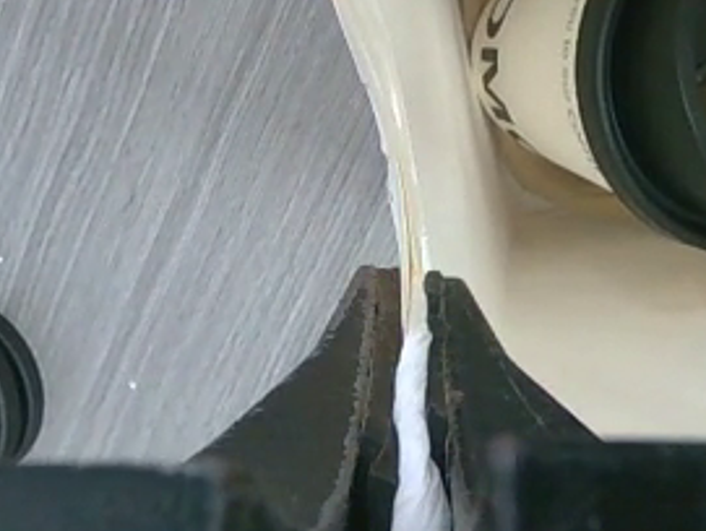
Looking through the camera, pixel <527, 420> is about 89 mm away.
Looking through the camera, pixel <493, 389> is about 96 mm away.
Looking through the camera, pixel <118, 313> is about 419 mm away.
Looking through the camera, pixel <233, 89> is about 383 mm away.
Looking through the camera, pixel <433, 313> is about 121 mm away.
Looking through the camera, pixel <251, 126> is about 386 mm away.
